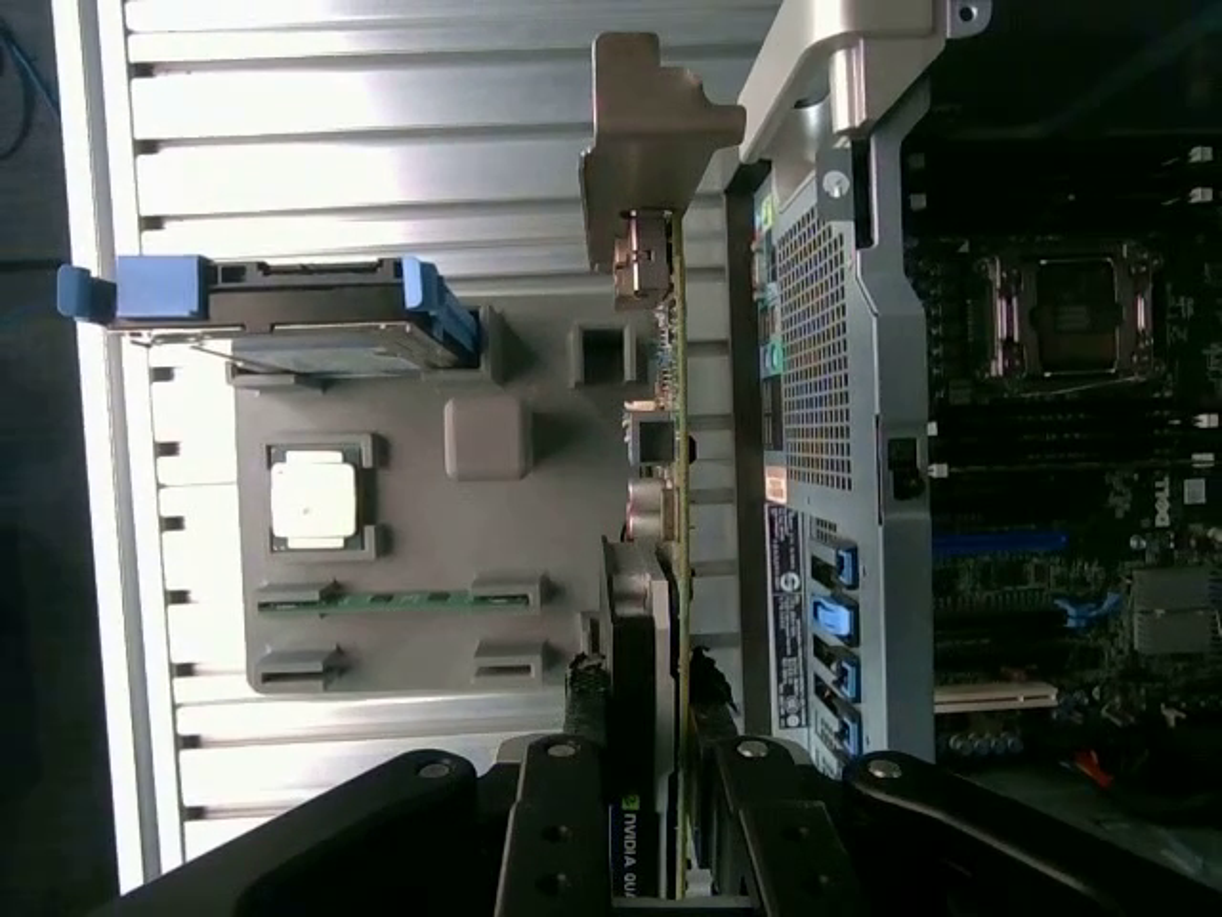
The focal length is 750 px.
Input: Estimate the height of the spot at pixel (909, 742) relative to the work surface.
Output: Its height is 16.5 centimetres.
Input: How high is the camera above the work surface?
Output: It's 40.5 centimetres up.
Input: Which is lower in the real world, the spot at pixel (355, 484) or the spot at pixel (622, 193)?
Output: It's the spot at pixel (355, 484).
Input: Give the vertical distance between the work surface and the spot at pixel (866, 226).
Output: Its height is 14.9 centimetres.
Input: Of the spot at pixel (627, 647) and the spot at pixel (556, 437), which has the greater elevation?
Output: The spot at pixel (627, 647) is higher.
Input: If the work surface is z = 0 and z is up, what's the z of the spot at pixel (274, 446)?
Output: Its height is 1.8 centimetres.
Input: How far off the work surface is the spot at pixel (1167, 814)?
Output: Its height is 7.1 centimetres.
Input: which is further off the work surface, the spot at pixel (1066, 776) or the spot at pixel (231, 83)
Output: The spot at pixel (1066, 776) is higher.
